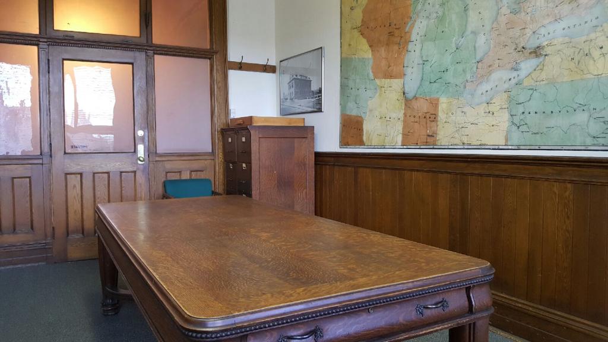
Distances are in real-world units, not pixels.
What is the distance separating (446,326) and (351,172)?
2856 mm

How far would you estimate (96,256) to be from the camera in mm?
4551

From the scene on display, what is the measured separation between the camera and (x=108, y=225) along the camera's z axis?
211 centimetres

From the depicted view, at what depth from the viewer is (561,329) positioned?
249 centimetres

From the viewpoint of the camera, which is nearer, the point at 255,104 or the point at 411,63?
the point at 411,63

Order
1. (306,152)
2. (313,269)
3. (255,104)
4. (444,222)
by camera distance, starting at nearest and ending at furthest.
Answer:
(313,269) < (444,222) < (306,152) < (255,104)

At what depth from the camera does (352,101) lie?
4070 mm

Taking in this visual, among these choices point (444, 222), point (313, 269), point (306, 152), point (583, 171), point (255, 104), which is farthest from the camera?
point (255, 104)

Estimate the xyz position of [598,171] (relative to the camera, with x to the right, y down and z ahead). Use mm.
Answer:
(1500, 2, 2287)

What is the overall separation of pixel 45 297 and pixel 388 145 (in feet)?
9.46

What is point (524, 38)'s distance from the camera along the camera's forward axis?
2.63 metres

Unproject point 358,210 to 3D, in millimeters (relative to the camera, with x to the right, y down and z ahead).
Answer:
(493, 354, 4035)

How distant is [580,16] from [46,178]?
4505 mm

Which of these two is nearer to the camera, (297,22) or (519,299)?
(519,299)

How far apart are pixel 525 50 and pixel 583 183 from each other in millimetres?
834

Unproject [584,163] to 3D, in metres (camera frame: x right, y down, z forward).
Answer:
(1.46, -0.04, 2.34)

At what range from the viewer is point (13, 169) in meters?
4.23

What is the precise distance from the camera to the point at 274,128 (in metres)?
4.32

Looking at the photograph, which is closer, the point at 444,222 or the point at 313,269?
the point at 313,269

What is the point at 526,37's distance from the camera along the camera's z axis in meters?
2.62

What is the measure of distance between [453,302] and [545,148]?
1.65m

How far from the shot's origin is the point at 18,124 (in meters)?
4.25

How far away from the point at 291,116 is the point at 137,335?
9.79ft
